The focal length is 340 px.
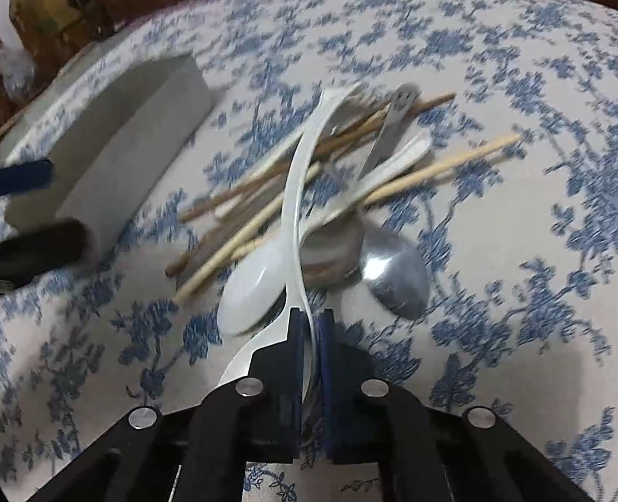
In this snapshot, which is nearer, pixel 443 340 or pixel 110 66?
pixel 443 340

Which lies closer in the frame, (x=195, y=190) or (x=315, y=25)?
(x=195, y=190)

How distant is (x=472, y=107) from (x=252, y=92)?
0.622ft

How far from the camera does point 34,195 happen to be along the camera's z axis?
240 mm

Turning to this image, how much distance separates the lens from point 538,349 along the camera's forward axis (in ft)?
0.399

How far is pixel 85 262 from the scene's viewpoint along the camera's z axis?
205 mm

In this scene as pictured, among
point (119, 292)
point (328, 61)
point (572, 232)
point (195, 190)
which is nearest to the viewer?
point (572, 232)

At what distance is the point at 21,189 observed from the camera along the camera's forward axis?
0.135 metres

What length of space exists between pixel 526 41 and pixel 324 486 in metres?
0.392

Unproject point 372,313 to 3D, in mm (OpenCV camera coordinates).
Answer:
(29, 28, 153)

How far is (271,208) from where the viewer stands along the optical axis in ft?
0.626

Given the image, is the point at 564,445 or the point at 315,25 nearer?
the point at 564,445

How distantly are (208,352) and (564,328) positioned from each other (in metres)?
0.173

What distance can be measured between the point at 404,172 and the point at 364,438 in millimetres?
156

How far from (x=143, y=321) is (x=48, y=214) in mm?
186

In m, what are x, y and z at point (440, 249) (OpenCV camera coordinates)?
(0.065, 0.000, 0.161)

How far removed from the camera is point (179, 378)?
0.518 ft

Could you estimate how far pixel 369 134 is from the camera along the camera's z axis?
215 millimetres

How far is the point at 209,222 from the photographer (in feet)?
0.687

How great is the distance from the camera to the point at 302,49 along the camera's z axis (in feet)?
1.019

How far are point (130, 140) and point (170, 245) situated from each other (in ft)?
0.281

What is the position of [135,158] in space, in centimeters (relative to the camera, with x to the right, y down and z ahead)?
(-12.7, -6.7, 22.1)

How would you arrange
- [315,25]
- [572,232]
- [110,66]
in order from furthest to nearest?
[110,66]
[315,25]
[572,232]
